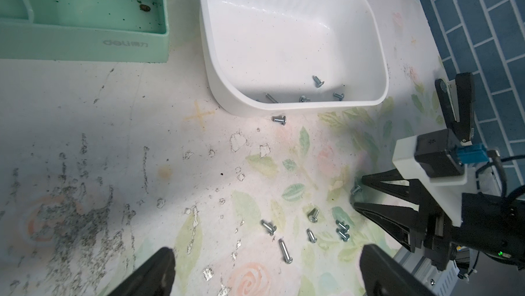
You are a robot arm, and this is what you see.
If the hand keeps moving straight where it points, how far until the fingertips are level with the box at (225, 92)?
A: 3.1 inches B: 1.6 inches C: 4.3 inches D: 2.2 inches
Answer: C
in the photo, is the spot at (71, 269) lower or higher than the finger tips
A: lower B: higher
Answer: A
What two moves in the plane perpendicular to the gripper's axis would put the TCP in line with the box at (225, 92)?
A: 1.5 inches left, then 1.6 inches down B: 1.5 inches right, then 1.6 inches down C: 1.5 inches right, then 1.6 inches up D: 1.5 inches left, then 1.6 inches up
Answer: D
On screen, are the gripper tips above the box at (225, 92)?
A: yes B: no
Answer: B
